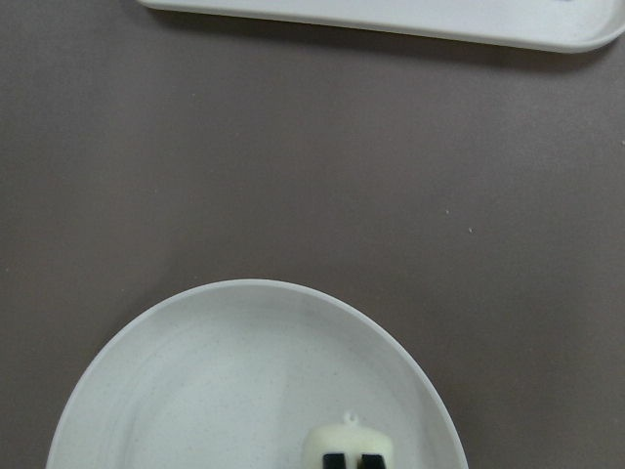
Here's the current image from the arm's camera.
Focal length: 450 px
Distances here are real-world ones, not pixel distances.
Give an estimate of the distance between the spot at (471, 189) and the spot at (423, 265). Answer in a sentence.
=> The estimated distance from the spot at (423, 265) to the spot at (471, 189) is 4.7 cm.
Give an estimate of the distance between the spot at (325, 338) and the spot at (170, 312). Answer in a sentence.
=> The estimated distance from the spot at (170, 312) to the spot at (325, 338) is 7.8 cm.
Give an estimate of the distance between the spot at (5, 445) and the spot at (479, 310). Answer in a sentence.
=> The estimated distance from the spot at (479, 310) to the spot at (5, 445) is 26.8 cm.
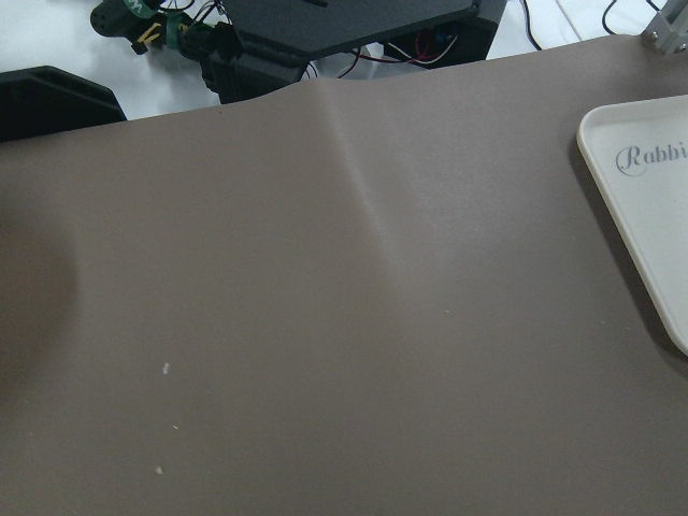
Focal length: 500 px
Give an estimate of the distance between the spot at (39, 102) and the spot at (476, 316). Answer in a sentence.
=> The estimated distance from the spot at (476, 316) to the spot at (39, 102) is 35.6 cm.
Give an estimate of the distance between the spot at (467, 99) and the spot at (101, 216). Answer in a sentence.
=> The estimated distance from the spot at (101, 216) to the spot at (467, 99) is 31.7 cm.
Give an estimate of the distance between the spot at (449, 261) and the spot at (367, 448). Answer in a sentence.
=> The estimated distance from the spot at (367, 448) to the spot at (449, 261) is 14.6 cm.
